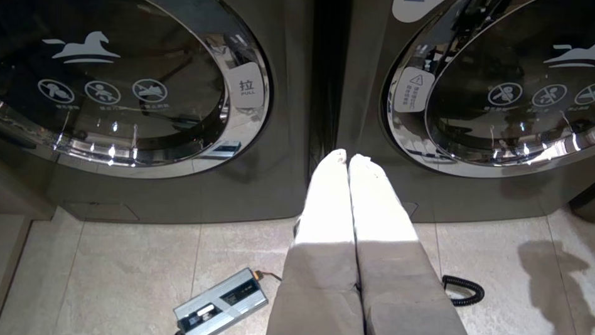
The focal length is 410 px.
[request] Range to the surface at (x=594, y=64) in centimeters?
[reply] 62.0
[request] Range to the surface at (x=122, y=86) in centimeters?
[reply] 66.5
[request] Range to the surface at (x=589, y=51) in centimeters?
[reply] 60.2
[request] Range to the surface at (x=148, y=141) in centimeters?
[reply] 78.8
